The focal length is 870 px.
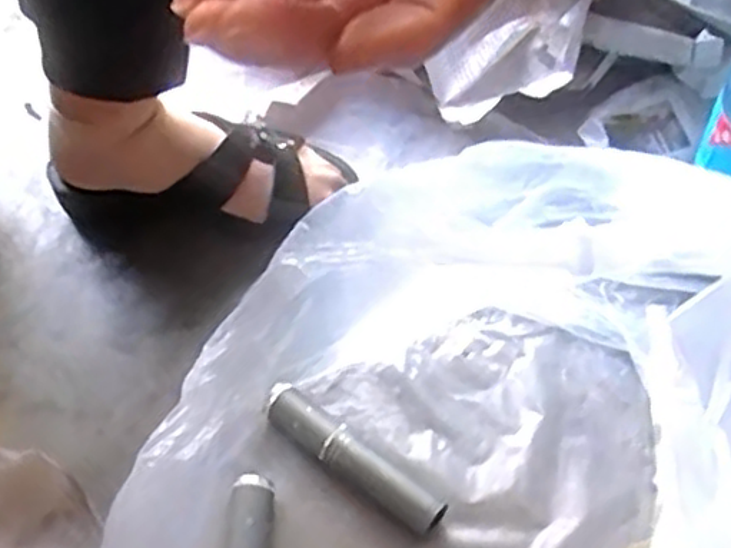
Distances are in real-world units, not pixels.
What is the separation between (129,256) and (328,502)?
0.242m

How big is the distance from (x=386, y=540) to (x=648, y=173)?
0.265 metres

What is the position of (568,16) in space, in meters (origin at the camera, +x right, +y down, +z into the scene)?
(0.145, -0.184, 0.626)

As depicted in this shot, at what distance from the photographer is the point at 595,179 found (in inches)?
18.83

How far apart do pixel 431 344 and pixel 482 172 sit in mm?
163

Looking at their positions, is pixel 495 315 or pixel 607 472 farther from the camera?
pixel 495 315

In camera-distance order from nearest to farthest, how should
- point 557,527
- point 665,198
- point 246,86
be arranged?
point 665,198 < point 557,527 < point 246,86

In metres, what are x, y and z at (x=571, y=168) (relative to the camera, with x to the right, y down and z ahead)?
(0.113, -0.058, 0.481)

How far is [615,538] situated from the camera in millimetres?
530

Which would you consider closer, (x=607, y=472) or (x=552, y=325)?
(x=607, y=472)

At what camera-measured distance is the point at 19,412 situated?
0.589 m

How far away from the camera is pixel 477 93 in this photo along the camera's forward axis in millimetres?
657

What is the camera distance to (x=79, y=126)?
58.7cm

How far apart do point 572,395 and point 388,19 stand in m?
0.439

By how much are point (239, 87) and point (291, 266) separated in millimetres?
327

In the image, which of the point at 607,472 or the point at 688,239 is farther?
the point at 607,472

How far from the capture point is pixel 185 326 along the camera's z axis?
619 millimetres

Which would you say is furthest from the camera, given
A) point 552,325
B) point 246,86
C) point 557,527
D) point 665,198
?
point 246,86

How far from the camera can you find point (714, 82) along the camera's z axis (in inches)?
25.04

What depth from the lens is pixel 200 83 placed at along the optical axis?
2.508ft

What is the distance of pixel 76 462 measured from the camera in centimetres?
55.9

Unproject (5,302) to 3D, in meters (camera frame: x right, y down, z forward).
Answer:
(-0.266, 0.021, 0.639)

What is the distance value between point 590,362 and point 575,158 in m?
0.172
